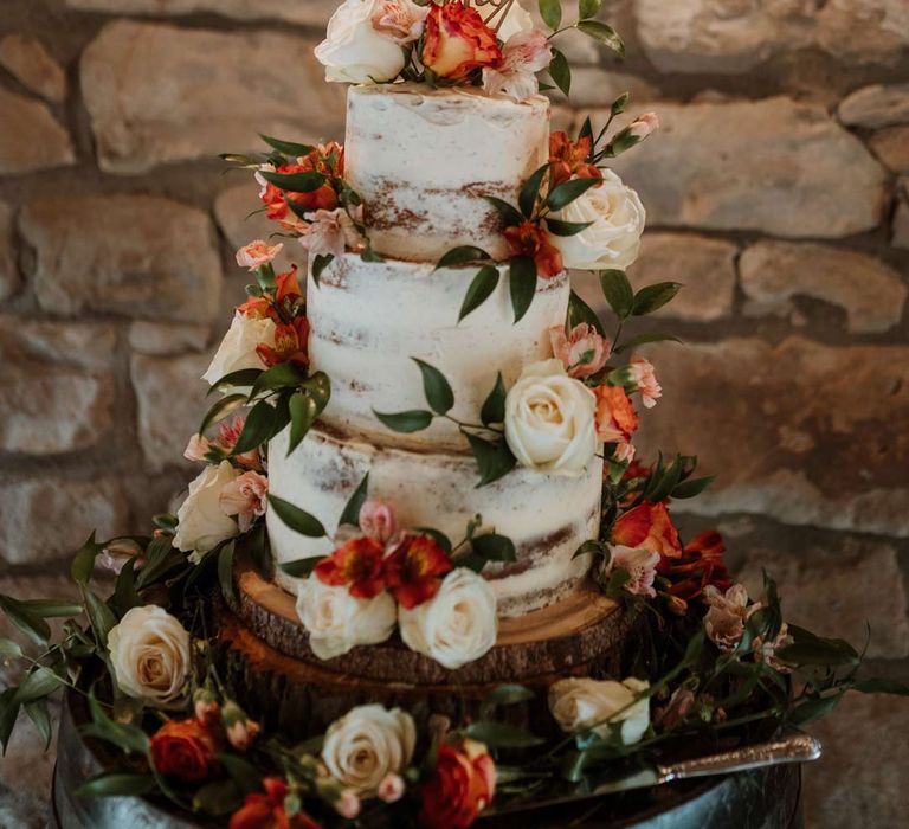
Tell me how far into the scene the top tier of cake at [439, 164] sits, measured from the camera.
1.26 m.
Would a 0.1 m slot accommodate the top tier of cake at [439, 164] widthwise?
Nope.
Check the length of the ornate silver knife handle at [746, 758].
0.12 m.
